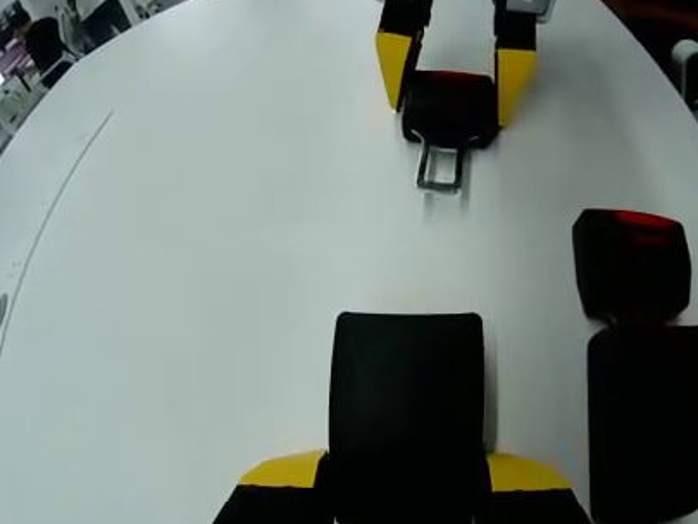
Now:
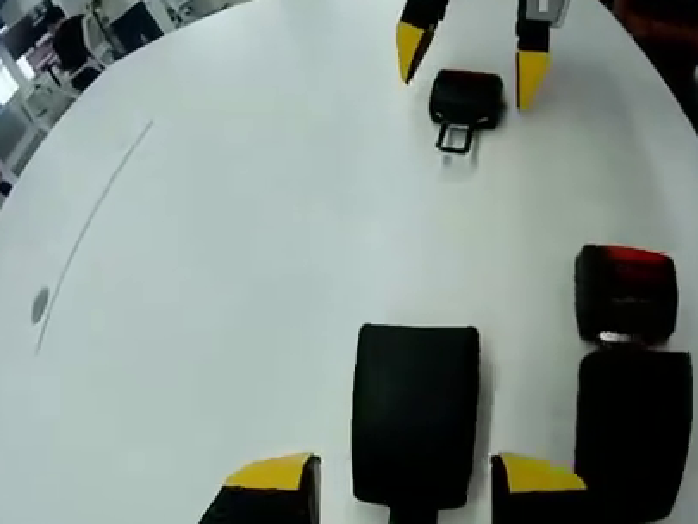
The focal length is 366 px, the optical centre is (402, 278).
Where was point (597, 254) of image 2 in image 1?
[600, 218]
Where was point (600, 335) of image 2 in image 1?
[607, 313]
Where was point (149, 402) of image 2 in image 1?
[113, 412]
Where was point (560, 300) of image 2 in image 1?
[561, 275]
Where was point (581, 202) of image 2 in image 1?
[574, 170]
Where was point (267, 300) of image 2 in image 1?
[233, 291]
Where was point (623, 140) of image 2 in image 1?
[611, 108]
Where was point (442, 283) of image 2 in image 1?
[427, 261]
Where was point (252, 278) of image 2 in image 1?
[216, 268]
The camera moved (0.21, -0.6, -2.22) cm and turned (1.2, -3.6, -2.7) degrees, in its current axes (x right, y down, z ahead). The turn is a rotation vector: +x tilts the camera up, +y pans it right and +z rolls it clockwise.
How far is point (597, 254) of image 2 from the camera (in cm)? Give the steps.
Match in image 1: (600, 218)
Lens distortion: too large to triangulate
Depth ≈ 15.4 cm
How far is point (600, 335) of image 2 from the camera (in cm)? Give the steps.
Match in image 1: (607, 313)
Lens distortion: too large to triangulate
Depth ≈ 14.7 cm
